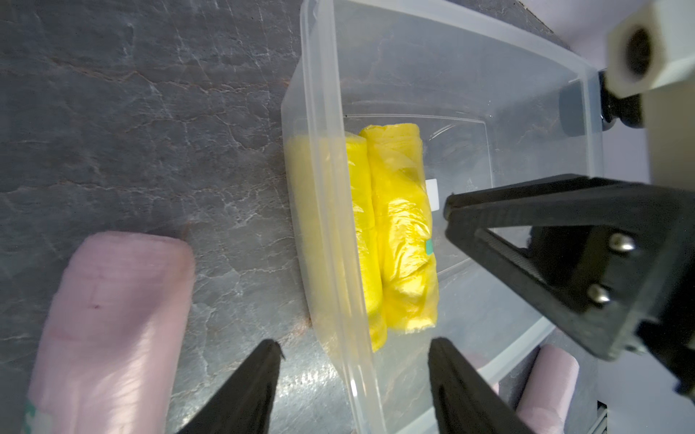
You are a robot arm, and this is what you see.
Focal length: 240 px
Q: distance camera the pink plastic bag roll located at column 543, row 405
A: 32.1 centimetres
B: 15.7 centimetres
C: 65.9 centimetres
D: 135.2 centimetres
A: A
